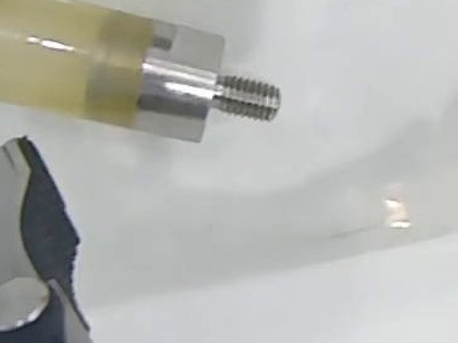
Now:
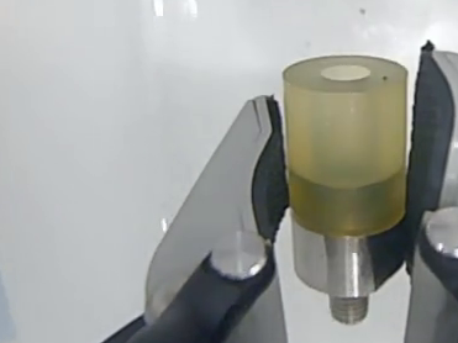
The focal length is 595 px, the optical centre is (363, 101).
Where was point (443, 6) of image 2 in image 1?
out of view
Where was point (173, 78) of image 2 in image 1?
out of view
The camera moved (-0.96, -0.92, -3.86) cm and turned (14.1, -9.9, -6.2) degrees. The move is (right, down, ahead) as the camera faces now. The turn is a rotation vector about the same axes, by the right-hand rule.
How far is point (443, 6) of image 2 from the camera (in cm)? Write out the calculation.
Same point in image 1: out of view, so can't triangulate
Estimated depth ≈ 18.2 cm
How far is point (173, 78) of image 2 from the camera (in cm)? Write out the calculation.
Same point in image 1: out of view, so can't triangulate
Estimated depth ≈ 18.4 cm
